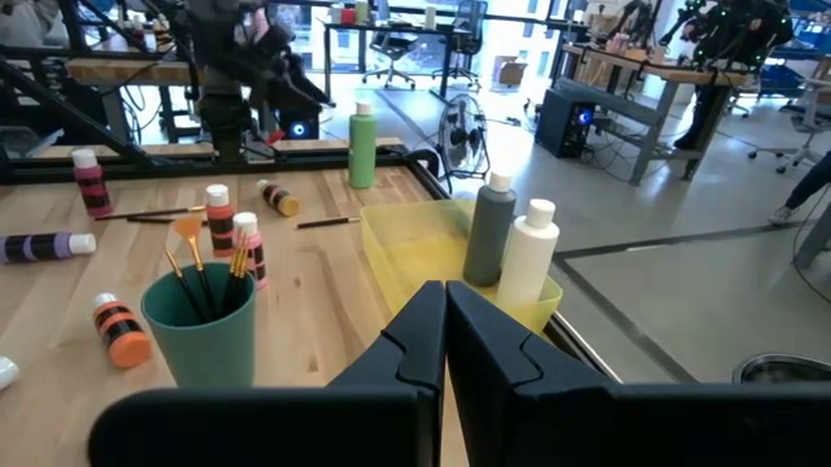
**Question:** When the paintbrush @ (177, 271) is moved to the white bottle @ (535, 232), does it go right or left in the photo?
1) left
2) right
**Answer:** 2) right

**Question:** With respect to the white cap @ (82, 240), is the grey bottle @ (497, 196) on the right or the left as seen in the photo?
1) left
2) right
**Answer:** 2) right

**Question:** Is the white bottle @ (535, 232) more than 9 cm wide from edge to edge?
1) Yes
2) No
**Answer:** 2) No

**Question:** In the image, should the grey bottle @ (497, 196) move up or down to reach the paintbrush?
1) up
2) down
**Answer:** 2) down

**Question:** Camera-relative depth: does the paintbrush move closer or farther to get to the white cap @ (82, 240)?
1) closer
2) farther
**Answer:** 2) farther

